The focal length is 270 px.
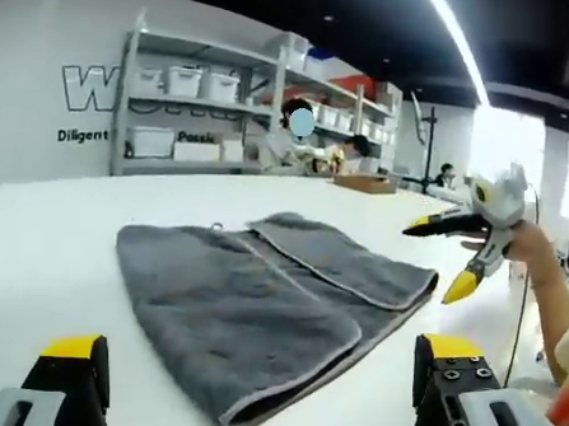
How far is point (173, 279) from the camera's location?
28.6 centimetres

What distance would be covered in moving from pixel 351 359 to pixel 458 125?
6009 mm

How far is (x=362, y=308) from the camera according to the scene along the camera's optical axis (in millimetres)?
287

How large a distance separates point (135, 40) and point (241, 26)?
1605 millimetres

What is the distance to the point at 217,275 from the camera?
0.312 meters

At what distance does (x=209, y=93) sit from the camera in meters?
2.130

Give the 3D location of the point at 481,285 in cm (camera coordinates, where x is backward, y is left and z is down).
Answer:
(-39.2, -37.5, 13.0)

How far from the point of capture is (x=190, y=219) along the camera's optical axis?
535 millimetres

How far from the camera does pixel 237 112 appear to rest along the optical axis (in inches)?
112.24

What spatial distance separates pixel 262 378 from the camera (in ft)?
0.532

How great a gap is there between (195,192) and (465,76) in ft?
16.321

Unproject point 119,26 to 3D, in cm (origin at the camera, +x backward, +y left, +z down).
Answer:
(-181.0, 157.7, -189.5)

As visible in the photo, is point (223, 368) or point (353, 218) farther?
point (353, 218)

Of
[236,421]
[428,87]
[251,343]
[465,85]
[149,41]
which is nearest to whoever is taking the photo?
[236,421]

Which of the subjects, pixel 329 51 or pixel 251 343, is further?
pixel 329 51

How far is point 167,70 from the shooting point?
1970mm

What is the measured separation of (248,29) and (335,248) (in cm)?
332.2

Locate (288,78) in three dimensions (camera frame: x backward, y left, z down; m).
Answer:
(-2.919, -0.072, -1.599)

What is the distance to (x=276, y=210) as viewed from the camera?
0.714 m

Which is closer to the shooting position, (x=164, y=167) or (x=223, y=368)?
(x=223, y=368)

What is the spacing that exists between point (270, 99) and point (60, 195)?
276.0cm

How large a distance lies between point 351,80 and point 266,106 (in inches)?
83.95

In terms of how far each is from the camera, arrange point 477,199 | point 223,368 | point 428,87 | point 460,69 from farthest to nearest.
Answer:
point 428,87 → point 460,69 → point 477,199 → point 223,368
